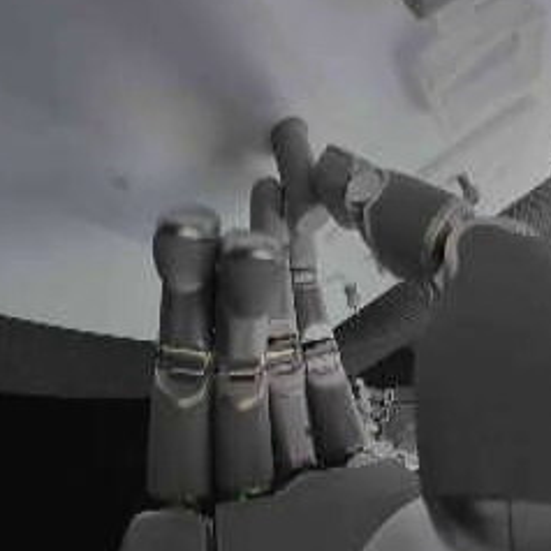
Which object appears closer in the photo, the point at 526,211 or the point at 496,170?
the point at 496,170

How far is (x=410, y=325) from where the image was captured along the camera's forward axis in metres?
0.560

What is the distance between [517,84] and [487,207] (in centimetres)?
14.9

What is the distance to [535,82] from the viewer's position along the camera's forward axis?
0.461 ft

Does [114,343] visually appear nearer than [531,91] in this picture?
No

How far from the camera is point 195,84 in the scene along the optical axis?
0.384 ft

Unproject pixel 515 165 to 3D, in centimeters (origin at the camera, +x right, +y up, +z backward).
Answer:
(20.8, 8.3, -21.4)

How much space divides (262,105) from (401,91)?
72 mm

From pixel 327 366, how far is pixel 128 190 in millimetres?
114

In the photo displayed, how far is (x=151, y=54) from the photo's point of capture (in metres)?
0.102

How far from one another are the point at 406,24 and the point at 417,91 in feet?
0.125

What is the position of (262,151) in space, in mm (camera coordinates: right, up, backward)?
(-8, 49, -153)

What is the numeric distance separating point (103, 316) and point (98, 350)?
58mm

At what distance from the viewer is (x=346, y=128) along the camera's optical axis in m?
0.154

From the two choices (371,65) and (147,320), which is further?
(147,320)

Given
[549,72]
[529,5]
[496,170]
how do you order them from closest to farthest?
[529,5], [549,72], [496,170]

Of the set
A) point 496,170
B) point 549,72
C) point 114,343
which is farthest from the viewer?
point 114,343

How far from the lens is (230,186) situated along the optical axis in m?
0.165

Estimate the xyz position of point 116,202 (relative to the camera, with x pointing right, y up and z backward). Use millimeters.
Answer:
(-81, 28, -150)

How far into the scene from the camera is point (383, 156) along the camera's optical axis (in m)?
0.176

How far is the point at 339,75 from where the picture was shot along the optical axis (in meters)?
0.128

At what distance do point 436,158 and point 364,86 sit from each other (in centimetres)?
8.7

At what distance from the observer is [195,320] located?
8.9cm
